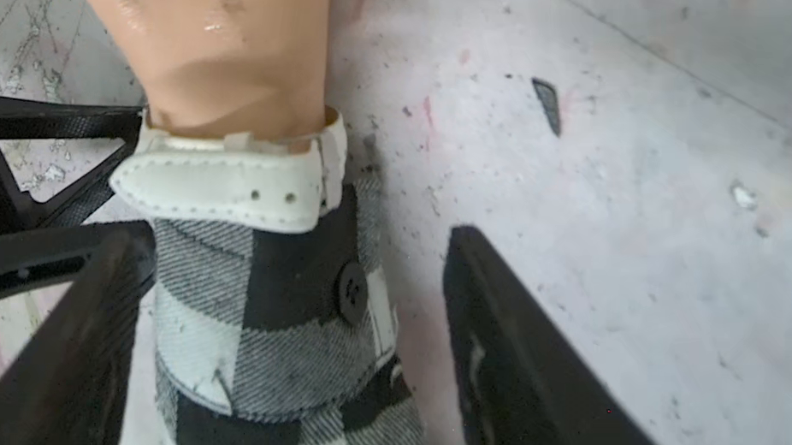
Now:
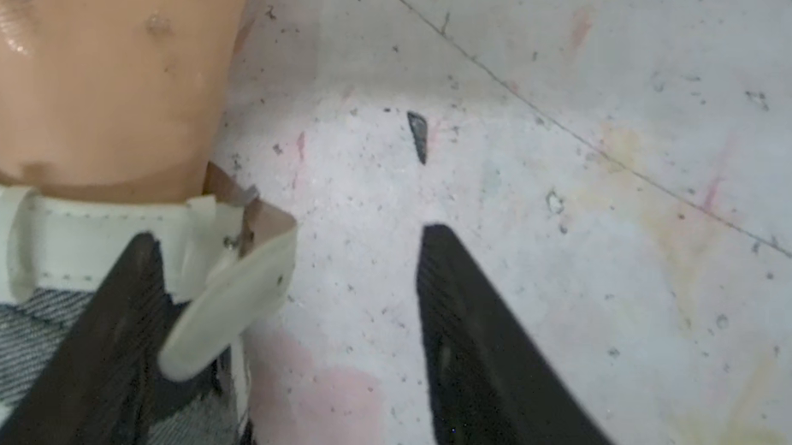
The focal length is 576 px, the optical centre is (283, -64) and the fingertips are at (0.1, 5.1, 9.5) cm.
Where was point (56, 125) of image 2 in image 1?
[171, 84]
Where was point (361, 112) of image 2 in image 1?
[481, 78]
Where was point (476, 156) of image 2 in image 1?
[624, 131]
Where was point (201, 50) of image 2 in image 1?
[272, 21]
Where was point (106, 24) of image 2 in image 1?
[192, 4]
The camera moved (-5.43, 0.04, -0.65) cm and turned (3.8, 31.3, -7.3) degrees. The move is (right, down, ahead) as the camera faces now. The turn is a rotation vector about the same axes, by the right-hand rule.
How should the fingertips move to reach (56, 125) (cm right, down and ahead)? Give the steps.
Same point in image 1: (171, 84)
Lens distortion: small
With the camera's turn undone = (171, 84) rotated by (-3.8, -31.3, 7.3) degrees = (-281, 139)
Shift in x = -281 - 56 = -337 px
Pixels from centre = -281 - 283 = -564 px
Depth = (focal length * move right - pixels from centre * move ahead) / shift = (576 * (-5.43) - (-564) * (-0.65)) / (-337) = (-3127.68 - 366.6) / (-337) = -3494.28 / (-337) = 10.4 cm
Right of the camera ~ -4.1 cm
Down from the camera ~ 3.2 cm
From the fingertips = (right, down, depth) - fingertips = (-4.1, 3.2, 10.4) - (0.1, 5.1, 9.5) = (-4.2, -1.9, 0.9) cm
Between the fingers? no
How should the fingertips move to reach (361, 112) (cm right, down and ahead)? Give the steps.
Same point in image 1: (481, 78)
Lens distortion: small
With the camera's turn undone = (481, 78) rotated by (-3.8, -31.3, 7.3) degrees = (136, 120)
Shift in x = 136 - 361 = -225 px
Pixels from centre = 136 - 283 = -147 px
Depth = (focal length * move right - pixels from centre * move ahead) / shift = (576 * (-5.43) - (-147) * (-0.65)) / (-225) = (-3127.68 - 95.55) / (-225) = -3223.23 / (-225) = 14.3 cm
Right of the camera ~ 1.9 cm
Down from the camera ~ 4.1 cm
From the fingertips = (right, down, depth) - fingertips = (1.9, 4.1, 14.3) - (0.1, 5.1, 9.5) = (1.8, -1.0, 4.8) cm
Between the fingers? no
